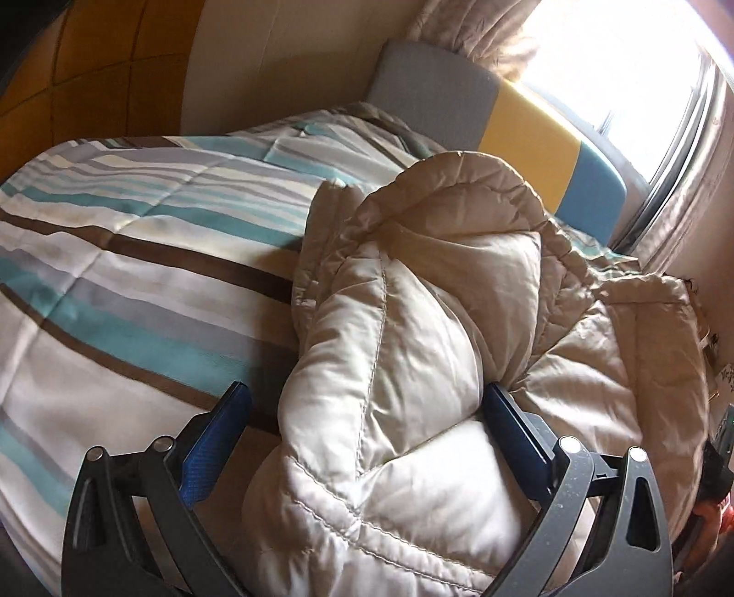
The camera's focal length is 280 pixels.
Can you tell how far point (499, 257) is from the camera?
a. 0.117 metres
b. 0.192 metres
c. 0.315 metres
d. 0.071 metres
a
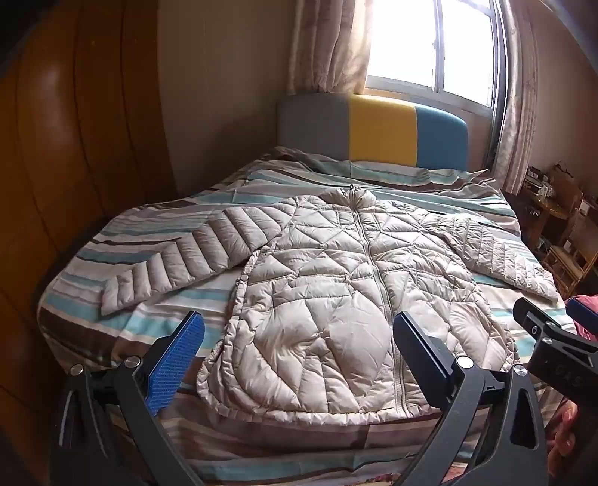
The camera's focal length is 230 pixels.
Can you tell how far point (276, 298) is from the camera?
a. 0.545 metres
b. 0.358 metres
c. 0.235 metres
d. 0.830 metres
b
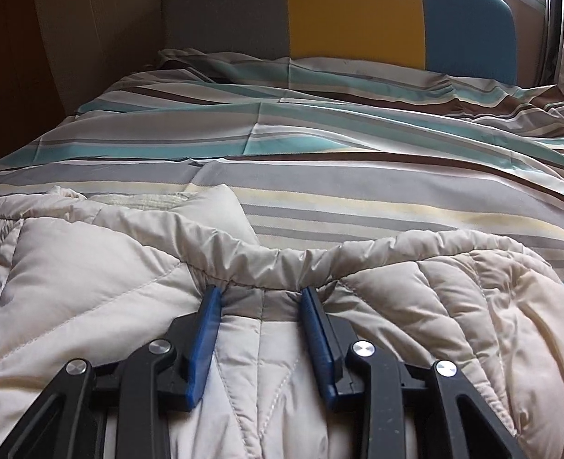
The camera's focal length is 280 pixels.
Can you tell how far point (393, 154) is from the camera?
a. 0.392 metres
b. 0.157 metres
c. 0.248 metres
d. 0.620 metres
c
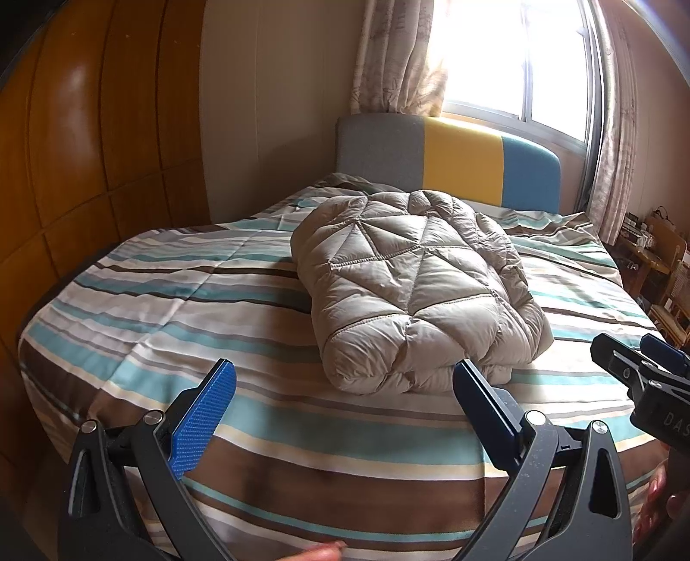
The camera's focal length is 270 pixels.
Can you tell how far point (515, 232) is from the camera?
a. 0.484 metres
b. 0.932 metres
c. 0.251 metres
b
